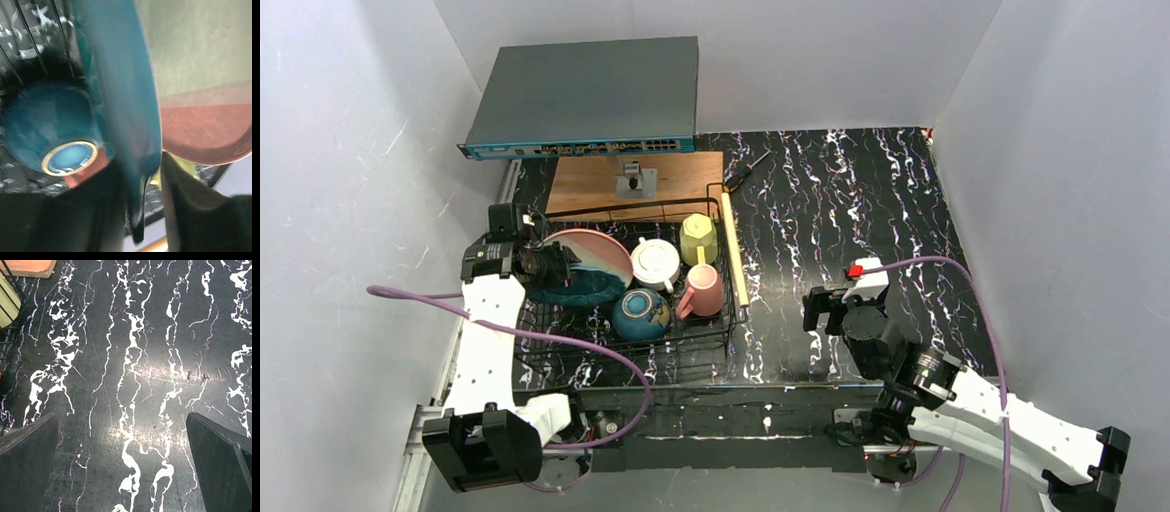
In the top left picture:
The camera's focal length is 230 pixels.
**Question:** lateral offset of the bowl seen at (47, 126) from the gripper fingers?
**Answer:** I'd say 10 cm left.

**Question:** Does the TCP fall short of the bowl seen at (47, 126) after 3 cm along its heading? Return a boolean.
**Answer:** True

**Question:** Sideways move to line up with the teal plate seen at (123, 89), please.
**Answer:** Just about 1 cm left.

